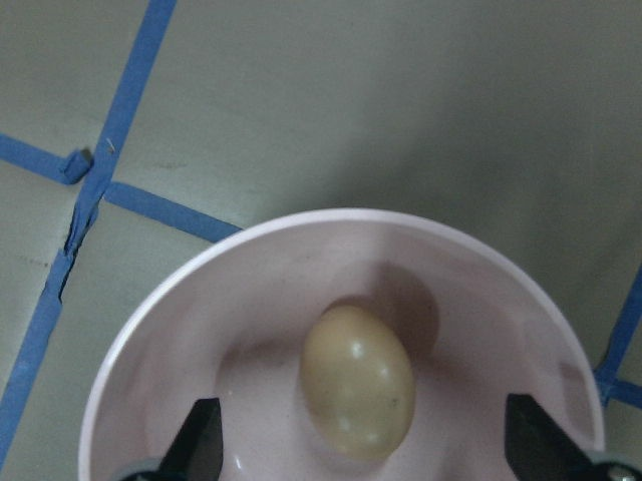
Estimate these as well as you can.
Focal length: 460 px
Would you say the gripper sits to the left of the round pink bowl near (251,301)?
A) No B) Yes
=> A) No
The round pink bowl near (251,301) doesn't move. Which direction in the frame, up or down, does the small brown oval egg near (355,383) have to travel to reach it?
A) up B) down
=> A) up
relative to the small brown oval egg near (355,383), is the round pink bowl near (251,301) left or right in the picture?
A) left B) right
=> A) left
